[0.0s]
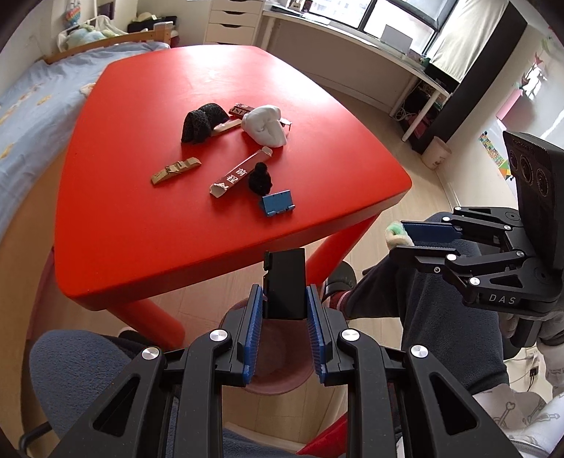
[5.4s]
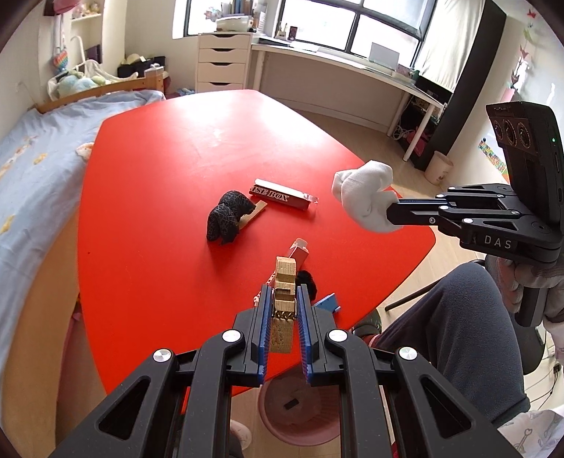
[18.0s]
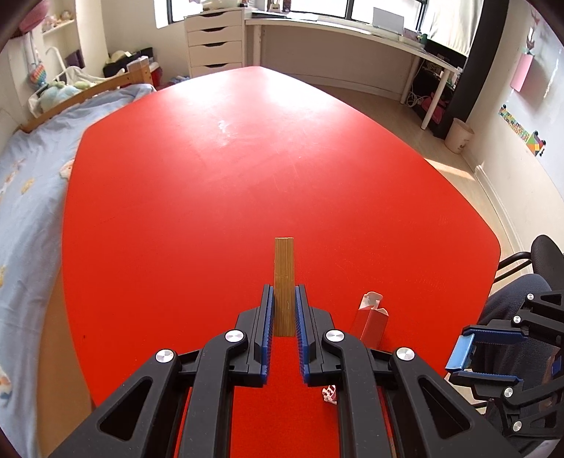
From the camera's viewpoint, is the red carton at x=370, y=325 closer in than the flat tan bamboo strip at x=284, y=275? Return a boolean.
False
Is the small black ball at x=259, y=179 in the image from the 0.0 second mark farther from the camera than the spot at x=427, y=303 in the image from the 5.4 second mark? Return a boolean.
False
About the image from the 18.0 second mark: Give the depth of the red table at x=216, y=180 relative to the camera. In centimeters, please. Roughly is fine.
About 25 cm.
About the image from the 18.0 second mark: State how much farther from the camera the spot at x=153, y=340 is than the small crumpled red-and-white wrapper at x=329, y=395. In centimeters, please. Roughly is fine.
About 2 cm.
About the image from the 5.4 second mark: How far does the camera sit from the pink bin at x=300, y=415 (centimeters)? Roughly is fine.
About 46 cm.
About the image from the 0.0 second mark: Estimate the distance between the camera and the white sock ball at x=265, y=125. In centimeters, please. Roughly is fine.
About 27 cm.
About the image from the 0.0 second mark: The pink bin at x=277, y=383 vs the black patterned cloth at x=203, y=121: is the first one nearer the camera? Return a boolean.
False
